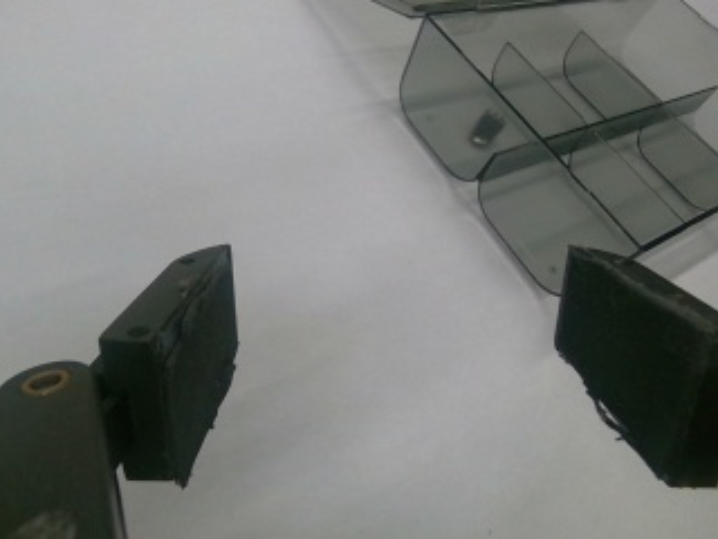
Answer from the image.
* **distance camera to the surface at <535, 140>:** 17 cm
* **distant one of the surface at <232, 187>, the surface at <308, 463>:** The surface at <232, 187>
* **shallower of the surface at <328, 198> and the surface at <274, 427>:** The surface at <274, 427>
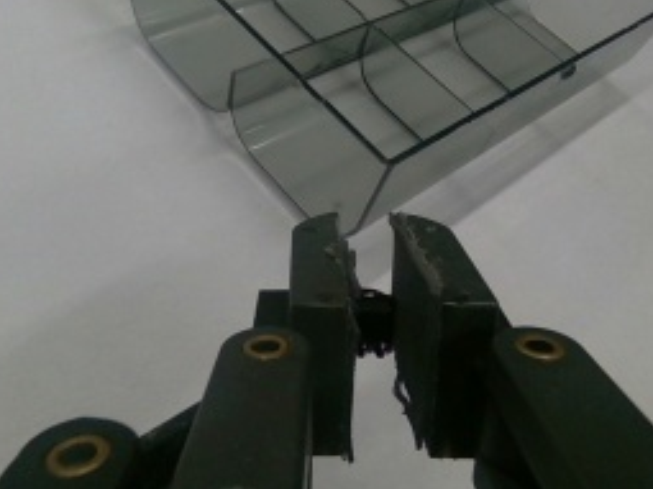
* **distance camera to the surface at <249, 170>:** 19 cm
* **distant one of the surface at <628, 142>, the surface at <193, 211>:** The surface at <628, 142>
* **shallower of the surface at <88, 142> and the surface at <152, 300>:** The surface at <152, 300>
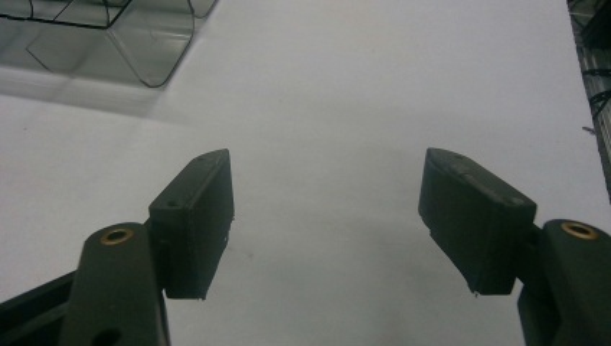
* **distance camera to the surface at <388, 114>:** 16 cm
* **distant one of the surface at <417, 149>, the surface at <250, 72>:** The surface at <250, 72>
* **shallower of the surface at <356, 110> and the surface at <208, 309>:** The surface at <208, 309>
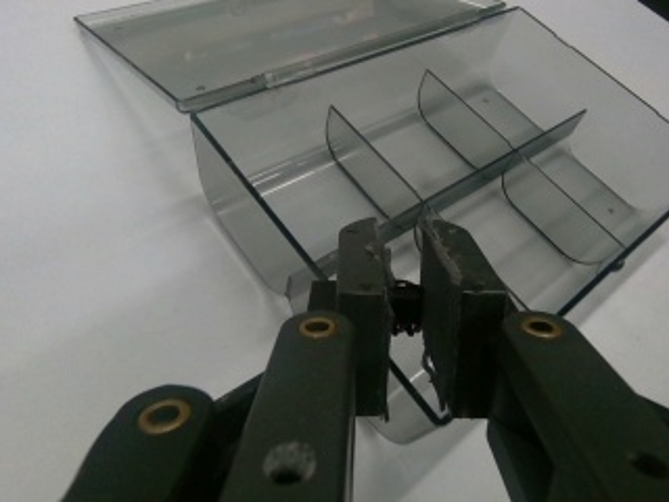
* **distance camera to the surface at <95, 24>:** 23 cm
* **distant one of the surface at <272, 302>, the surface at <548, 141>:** The surface at <548, 141>
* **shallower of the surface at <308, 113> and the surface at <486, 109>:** The surface at <308, 113>
